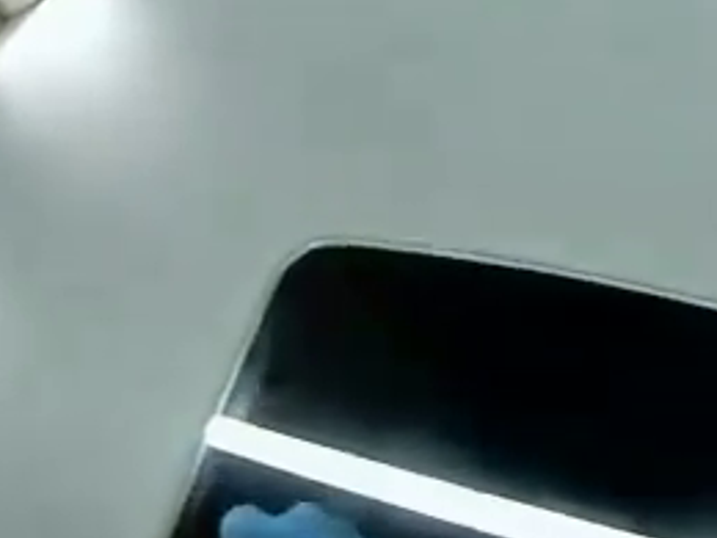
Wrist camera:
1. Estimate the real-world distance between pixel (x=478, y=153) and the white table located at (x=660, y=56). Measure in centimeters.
9.9
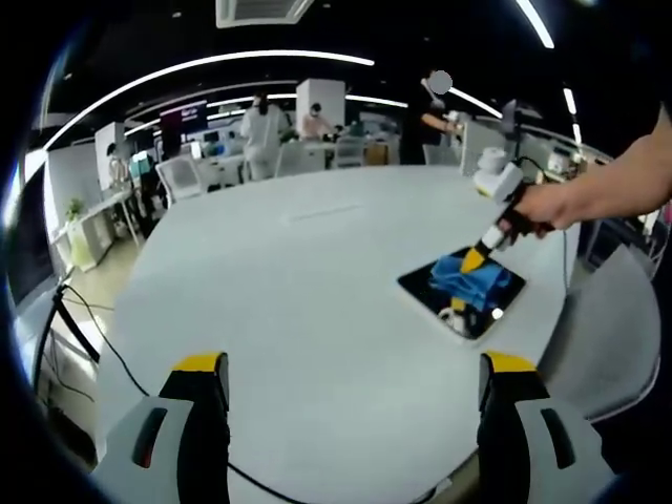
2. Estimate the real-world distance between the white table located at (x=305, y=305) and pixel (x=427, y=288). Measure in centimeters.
18.8
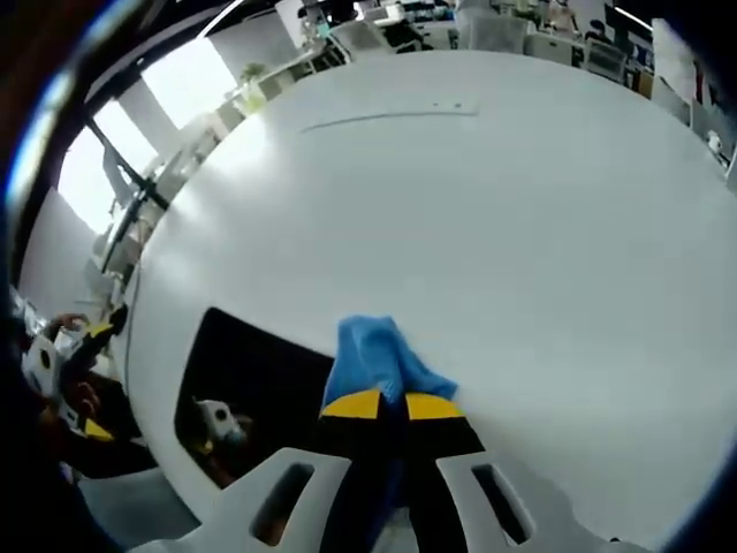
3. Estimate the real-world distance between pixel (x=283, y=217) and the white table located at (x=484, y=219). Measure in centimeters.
20.0
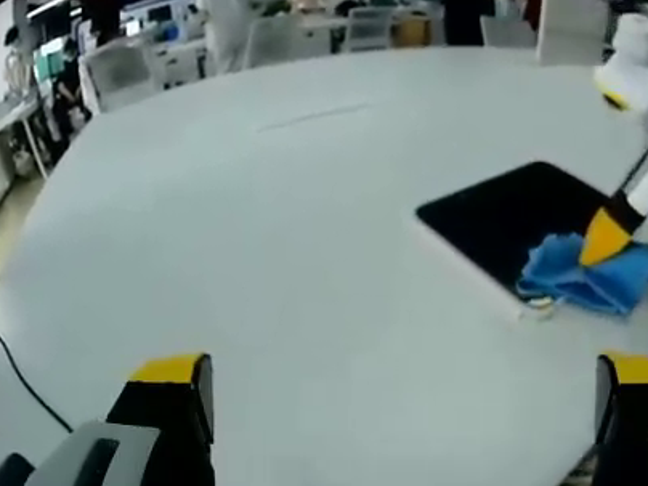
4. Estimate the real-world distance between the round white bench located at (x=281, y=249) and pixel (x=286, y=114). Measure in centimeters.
38.2
